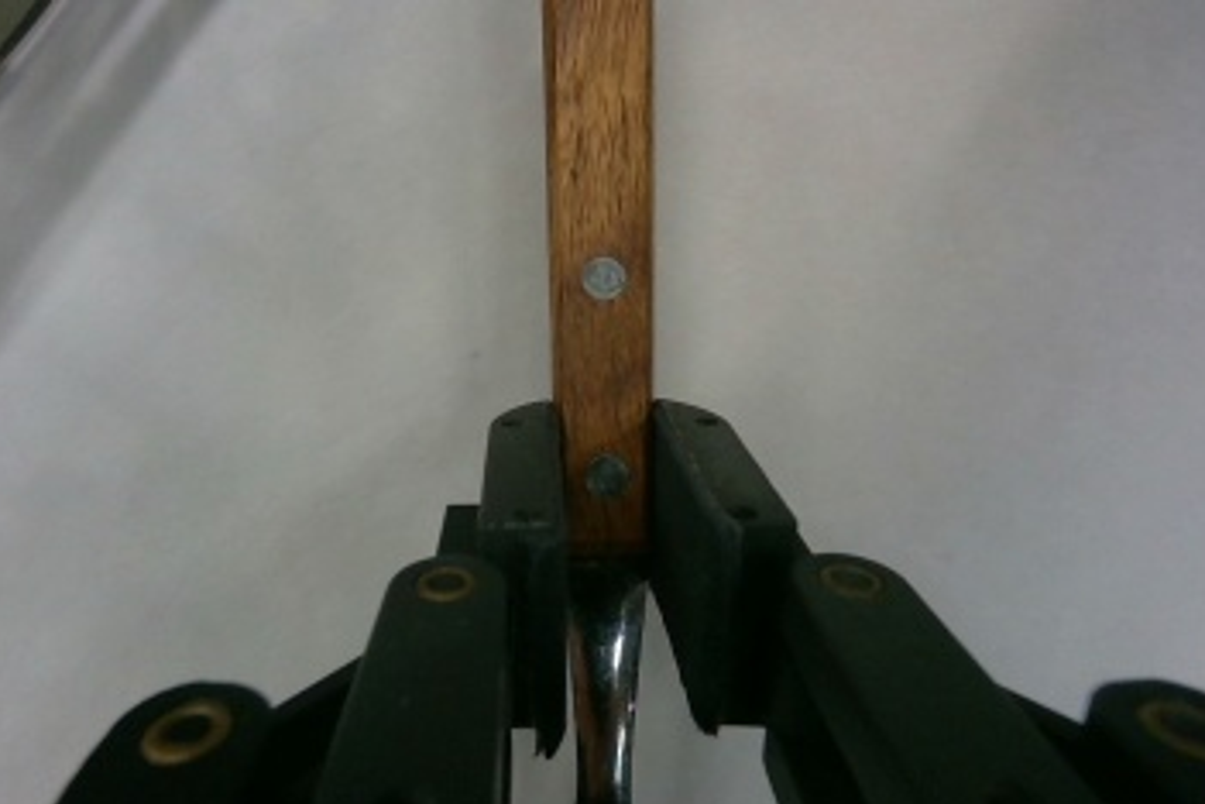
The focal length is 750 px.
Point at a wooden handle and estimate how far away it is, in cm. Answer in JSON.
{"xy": [599, 238], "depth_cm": 8.7}
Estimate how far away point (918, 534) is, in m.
0.123
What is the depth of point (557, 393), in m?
0.089
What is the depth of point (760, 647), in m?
0.071
